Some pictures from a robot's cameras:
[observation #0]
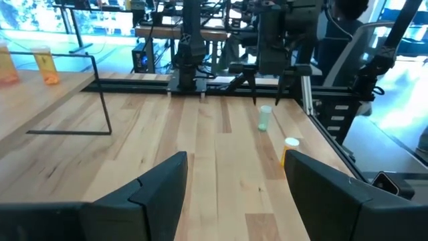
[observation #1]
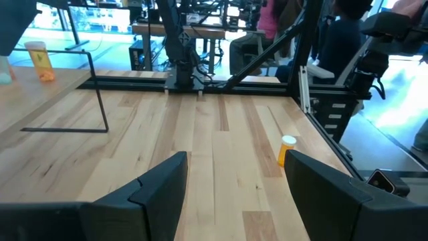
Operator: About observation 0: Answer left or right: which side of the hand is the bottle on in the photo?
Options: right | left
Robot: left
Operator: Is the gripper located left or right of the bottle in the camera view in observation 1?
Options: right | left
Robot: right
